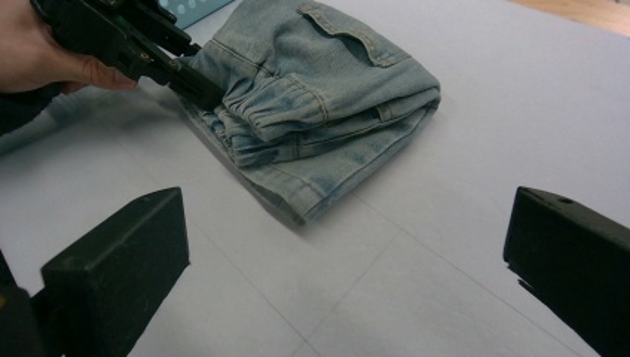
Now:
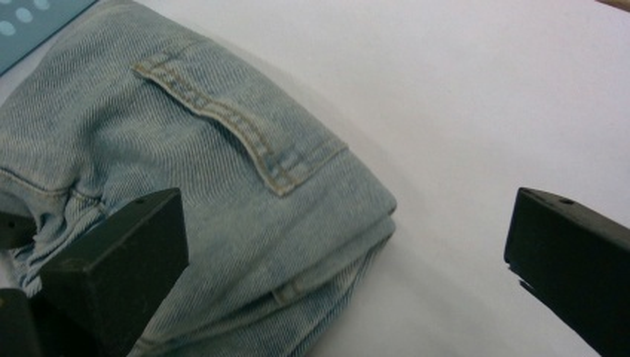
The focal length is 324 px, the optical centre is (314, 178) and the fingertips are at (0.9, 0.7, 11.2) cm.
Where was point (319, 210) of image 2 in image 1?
[404, 74]
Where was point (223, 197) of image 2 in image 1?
[346, 73]
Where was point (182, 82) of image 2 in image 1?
[322, 19]
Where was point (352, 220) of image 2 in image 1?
[421, 80]
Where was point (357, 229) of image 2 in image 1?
[424, 84]
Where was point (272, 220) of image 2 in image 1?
[380, 77]
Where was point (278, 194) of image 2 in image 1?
[382, 65]
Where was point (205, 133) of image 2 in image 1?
[336, 43]
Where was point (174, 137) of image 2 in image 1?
[319, 44]
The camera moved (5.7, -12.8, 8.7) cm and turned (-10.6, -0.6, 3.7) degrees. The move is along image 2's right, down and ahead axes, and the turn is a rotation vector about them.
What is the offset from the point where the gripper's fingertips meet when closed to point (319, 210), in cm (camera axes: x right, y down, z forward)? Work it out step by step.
Match in image 1: (404, 74)
Lens distortion: small
Corrected for the turn = (404, 74) rotated by (10.6, 0.6, -3.7) degrees = (406, -4)
Shift in y = -4 - 210 = -214 px
Pixels from centre = -4 - 178 = -182 px
Depth = (focal length * move down - pixels from centre * move ahead) / shift = (324 * (-12.8) - (-182) * 8.7) / (-214) = (-4147.2 - (-1583.4)) / (-214) = -2563.8 / (-214) = 12.0 cm
Right of the camera = (x - centre x) * depth / focal length = (319 - 314) * 12.0 / 324 = 0.2 cm
Down from the camera = (y - centre y) * depth / focal length = (210 - 178) * 12.0 / 324 = 1.2 cm
Offset = (right, down, depth) - fingertips = (0.2, 1.2, 12.0) - (0.9, 0.7, 11.2) = (-0.7, 0.5, 0.8) cm
Between the fingers? maybe
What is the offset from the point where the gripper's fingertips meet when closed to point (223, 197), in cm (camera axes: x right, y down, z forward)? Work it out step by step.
Match in image 1: (346, 73)
Lens distortion: small
Corrected for the turn = (346, 73) rotated by (10.6, 0.6, -3.7) degrees = (343, -1)
Shift in y = -1 - 197 = -198 px
Pixels from centre = -1 - 178 = -179 px
Depth = (focal length * move down - pixels from centre * move ahead) / shift = (324 * (-12.8) - (-179) * 8.7) / (-198) = (-4147.2 - (-1557.3)) / (-198) = -2589.9 / (-198) = 13.1 cm
Right of the camera = (x - centre x) * depth / focal length = (223 - 314) * 13.1 / 324 = -3.7 cm
Down from the camera = (y - centre y) * depth / focal length = (197 - 178) * 13.1 / 324 = 0.8 cm
Offset = (right, down, depth) - fingertips = (-3.7, 0.8, 13.1) - (0.9, 0.7, 11.2) = (-4.6, 0.1, 1.9) cm
Between the fingers? no
